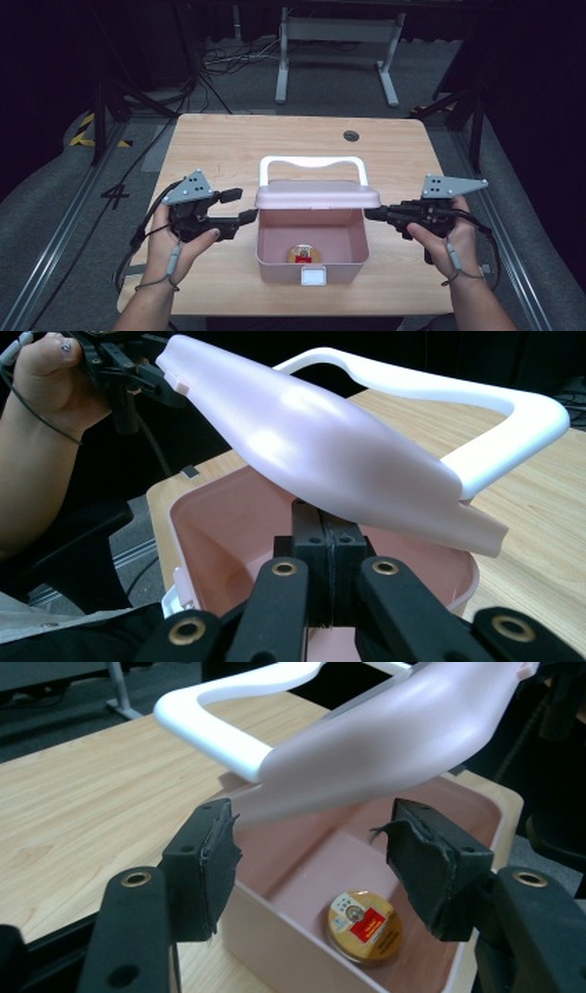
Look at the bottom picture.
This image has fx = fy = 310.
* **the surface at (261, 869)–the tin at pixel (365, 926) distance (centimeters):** 11
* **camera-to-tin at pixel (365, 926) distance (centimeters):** 28
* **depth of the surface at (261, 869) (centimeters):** 32
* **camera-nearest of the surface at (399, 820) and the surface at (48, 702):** surface at (399, 820)
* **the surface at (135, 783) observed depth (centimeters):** 41
